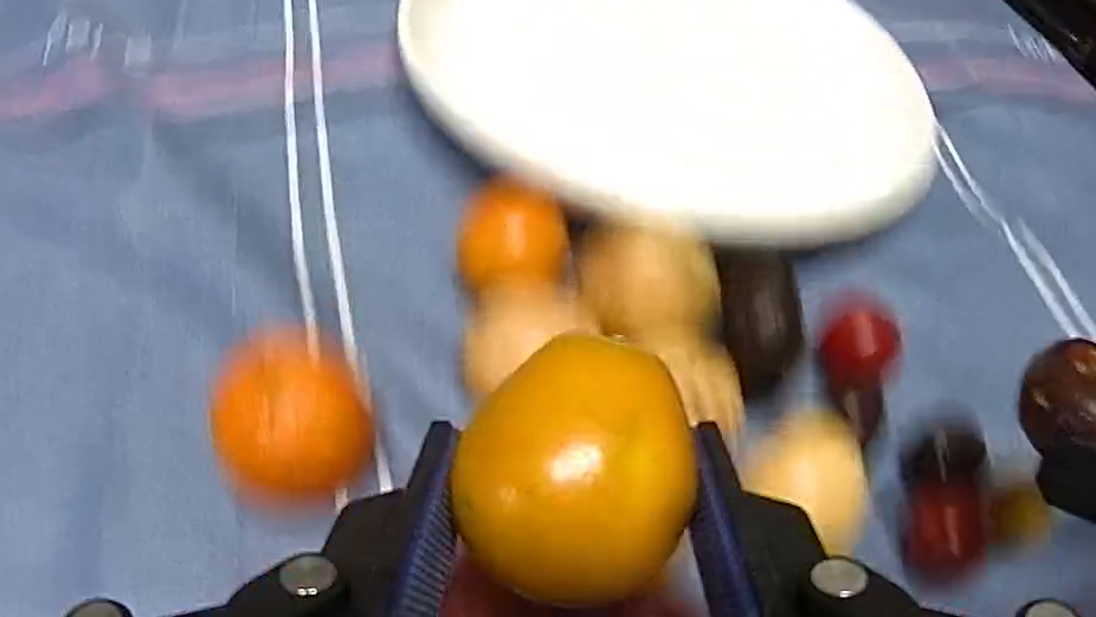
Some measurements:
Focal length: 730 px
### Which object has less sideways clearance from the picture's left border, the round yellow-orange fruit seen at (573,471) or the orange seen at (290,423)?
The orange.

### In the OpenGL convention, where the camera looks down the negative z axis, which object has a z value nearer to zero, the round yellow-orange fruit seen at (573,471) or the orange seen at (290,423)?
The round yellow-orange fruit.

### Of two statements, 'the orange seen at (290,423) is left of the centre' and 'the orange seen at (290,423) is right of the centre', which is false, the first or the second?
The second.

